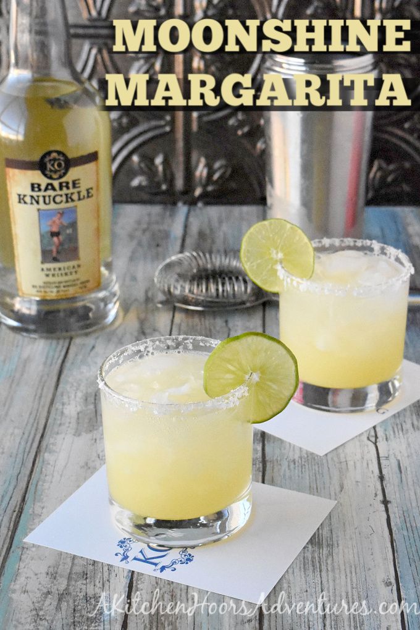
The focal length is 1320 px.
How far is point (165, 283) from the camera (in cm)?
103.0
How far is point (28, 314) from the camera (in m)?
0.972
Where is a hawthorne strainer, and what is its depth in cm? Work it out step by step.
Location: (208, 281)
Edges: (155, 273), (275, 295)
Span in pixels = √((275 - 155)² + (295 - 273)²) = 122 px
Physical span ≈ 9.5 cm
Distance from the camera = focal length × physical span / span in pixels = 1320 × 9.5 / 122 = 102.8 cm
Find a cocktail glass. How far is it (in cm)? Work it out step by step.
Location: (175, 455)
Edges: (147, 340), (198, 544)
Span in pixels = √((198 - 147)² + (544 - 340)²) = 210 px
Physical span ≈ 11.4 cm
Distance from the camera = focal length × physical span / span in pixels = 1320 × 11.4 / 210 = 71.7 cm
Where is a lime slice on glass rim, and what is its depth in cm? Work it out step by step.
Location: (253, 372)
Edges: (210, 354), (294, 390)
Span in pixels = √((294 - 210)² + (390 - 354)²) = 91 px
Physical span ≈ 5.0 cm
Distance from the camera = focal length × physical span / span in pixels = 1320 × 5.0 / 91 = 72.5 cm
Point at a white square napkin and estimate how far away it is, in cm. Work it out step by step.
Location: (196, 564)
Edges: (28, 537), (304, 544)
Span in pixels = √((304 - 28)² + (544 - 537)²) = 276 px
Physical span ≈ 15.3 cm
Distance from the camera = focal length × physical span / span in pixels = 1320 × 15.3 / 276 = 73.2 cm
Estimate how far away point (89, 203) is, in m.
0.952
